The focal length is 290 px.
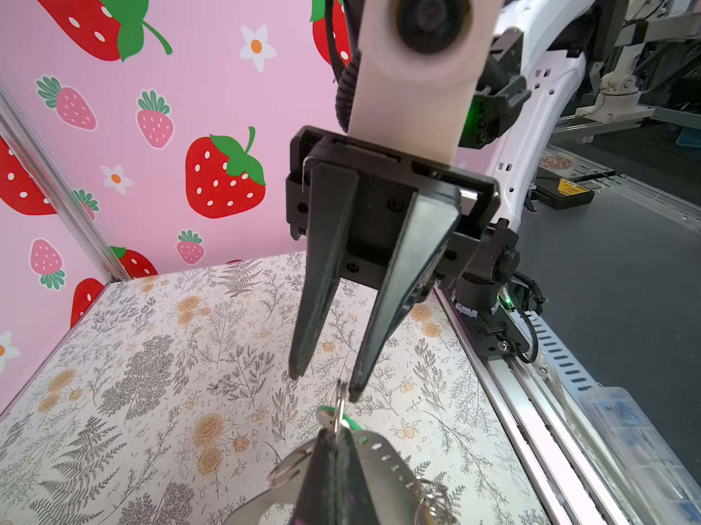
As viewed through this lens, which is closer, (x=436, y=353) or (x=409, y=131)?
(x=409, y=131)

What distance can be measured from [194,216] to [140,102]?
0.23 metres

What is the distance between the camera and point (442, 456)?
12.94 inches

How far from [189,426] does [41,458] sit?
0.666ft

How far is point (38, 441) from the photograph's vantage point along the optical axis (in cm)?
38.1

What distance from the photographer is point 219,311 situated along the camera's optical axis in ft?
1.81

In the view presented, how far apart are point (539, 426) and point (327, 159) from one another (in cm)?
38.6

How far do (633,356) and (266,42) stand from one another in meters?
0.72

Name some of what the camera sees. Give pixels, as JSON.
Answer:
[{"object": "pinched ring", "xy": [339, 409]}]

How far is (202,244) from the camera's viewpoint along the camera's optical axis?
712mm

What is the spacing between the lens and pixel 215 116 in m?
0.57

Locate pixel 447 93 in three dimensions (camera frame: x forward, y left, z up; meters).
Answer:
(0.112, -0.035, 0.057)

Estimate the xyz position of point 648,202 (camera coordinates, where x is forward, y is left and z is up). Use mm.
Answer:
(684, -649, 121)

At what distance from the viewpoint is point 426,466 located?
32.3cm

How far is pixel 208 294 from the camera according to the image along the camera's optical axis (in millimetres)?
598

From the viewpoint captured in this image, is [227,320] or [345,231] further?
[227,320]

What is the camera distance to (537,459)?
32.5 centimetres

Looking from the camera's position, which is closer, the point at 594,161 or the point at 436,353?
the point at 436,353
